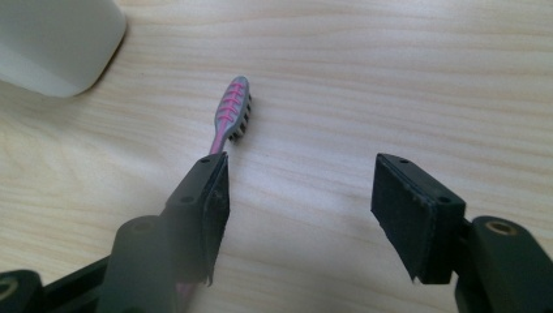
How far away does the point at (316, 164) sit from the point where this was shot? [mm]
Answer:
142 millimeters
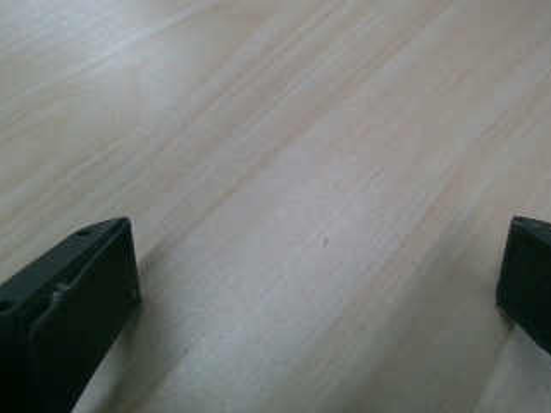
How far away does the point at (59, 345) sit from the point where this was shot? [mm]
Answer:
62 millimeters
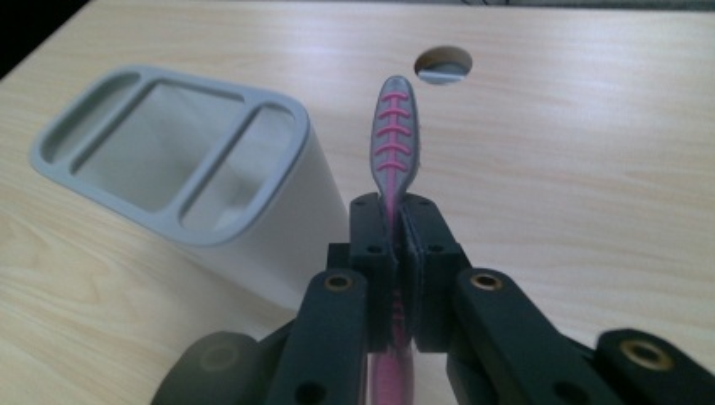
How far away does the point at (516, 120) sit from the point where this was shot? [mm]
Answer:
273 millimeters
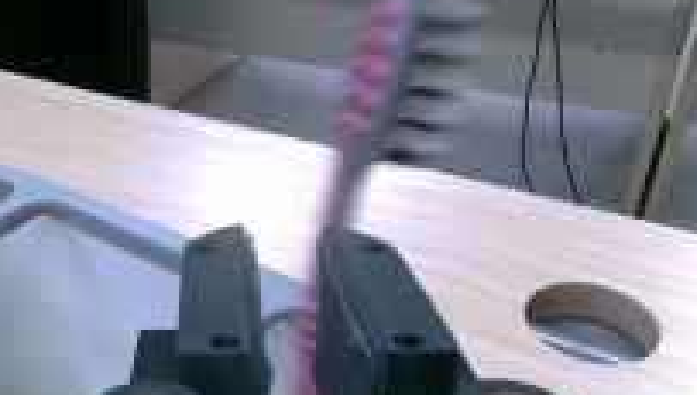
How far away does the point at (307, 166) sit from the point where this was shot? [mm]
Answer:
429 millimeters
